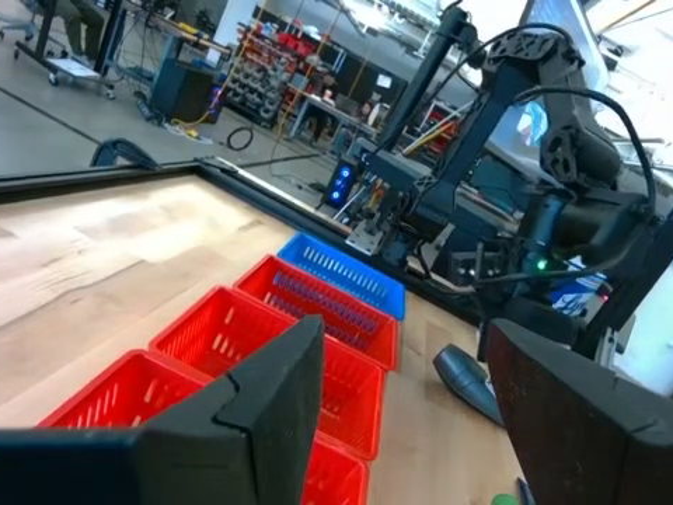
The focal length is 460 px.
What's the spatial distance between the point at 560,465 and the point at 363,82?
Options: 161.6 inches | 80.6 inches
161.6 inches
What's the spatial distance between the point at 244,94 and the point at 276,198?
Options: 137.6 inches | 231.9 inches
137.6 inches
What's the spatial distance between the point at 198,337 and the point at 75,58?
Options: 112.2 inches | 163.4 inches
163.4 inches
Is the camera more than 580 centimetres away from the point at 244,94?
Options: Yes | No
No
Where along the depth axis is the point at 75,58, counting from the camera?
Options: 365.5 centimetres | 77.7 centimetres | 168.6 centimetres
365.5 centimetres
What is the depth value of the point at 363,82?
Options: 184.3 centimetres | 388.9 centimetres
388.9 centimetres
